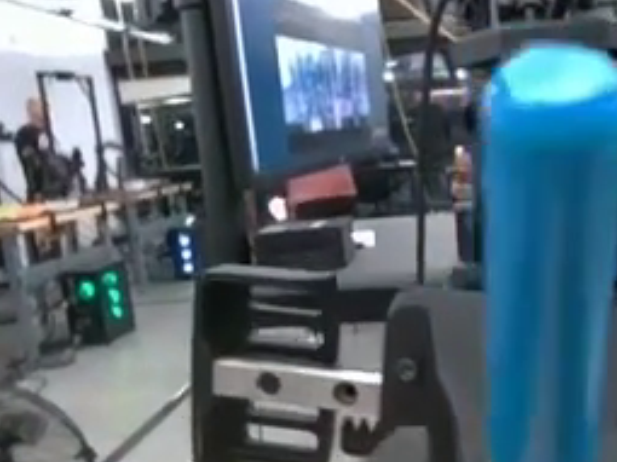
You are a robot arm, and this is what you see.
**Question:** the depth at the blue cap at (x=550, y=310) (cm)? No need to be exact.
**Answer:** 7 cm from the camera.

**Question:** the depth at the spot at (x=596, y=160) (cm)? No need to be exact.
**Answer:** 6 cm from the camera.

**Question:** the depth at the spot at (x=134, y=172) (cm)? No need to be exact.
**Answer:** 569 cm from the camera.

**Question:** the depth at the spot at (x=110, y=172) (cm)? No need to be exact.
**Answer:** 564 cm from the camera.

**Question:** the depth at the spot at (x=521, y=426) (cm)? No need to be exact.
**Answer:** 8 cm from the camera.

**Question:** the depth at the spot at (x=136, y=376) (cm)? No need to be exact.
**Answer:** 425 cm from the camera.

